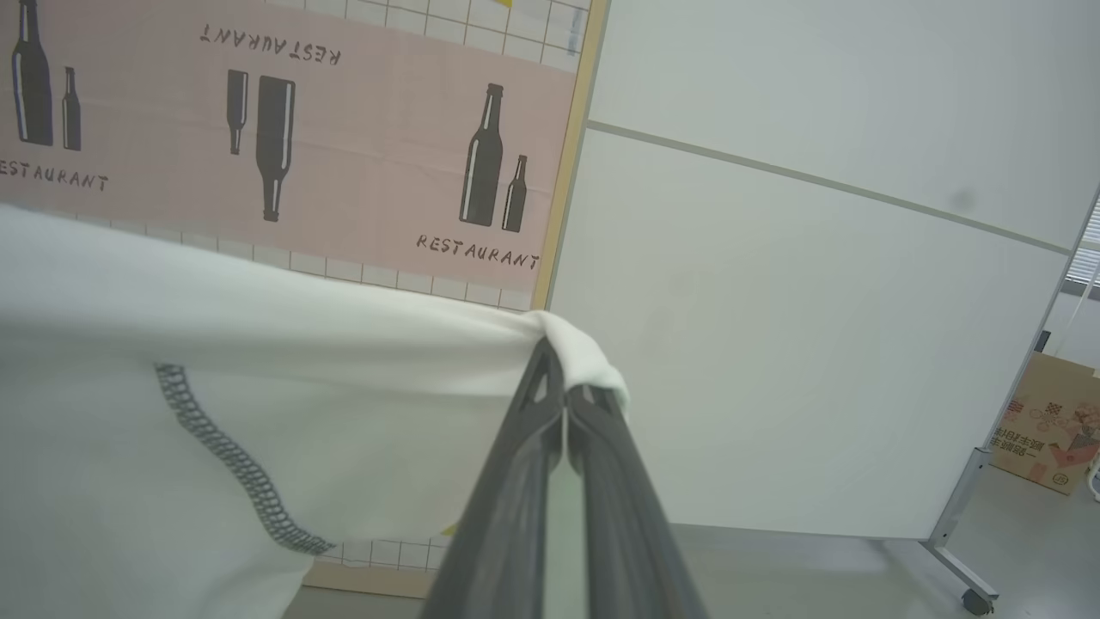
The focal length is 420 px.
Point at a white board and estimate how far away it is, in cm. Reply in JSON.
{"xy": [811, 319], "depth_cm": 84.9}
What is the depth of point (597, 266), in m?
0.775
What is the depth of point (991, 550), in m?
1.200
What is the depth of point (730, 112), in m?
0.723
